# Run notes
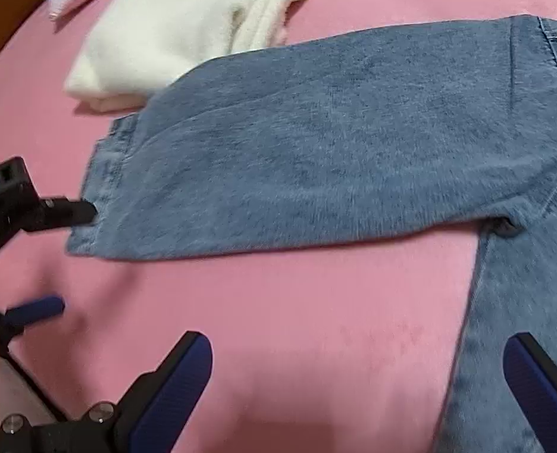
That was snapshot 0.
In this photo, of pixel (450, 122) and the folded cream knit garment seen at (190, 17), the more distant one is the folded cream knit garment seen at (190, 17).
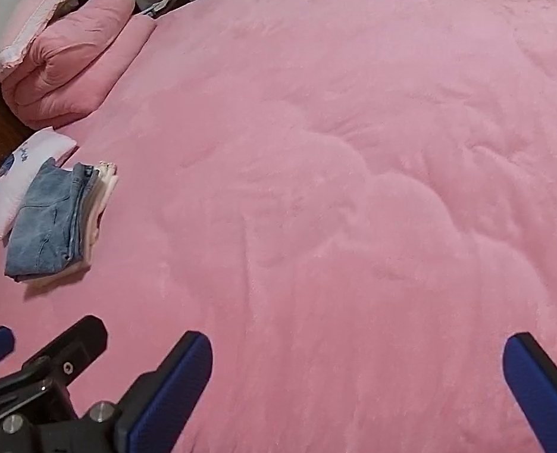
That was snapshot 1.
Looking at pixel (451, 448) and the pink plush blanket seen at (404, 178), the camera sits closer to pixel (451, 448).
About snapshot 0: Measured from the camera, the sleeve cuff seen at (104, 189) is 35.4 centimeters away.
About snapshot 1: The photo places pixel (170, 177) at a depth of 73.5 centimeters.
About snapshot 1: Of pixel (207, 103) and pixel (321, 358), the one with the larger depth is pixel (207, 103).
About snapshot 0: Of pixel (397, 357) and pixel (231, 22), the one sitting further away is pixel (231, 22).
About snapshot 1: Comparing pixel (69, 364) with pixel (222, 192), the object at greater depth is pixel (222, 192).
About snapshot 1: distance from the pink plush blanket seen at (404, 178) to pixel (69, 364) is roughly 46.6 centimeters
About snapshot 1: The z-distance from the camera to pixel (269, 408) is 41.1 centimeters.
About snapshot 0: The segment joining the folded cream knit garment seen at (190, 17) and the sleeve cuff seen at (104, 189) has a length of 19.3 centimeters.
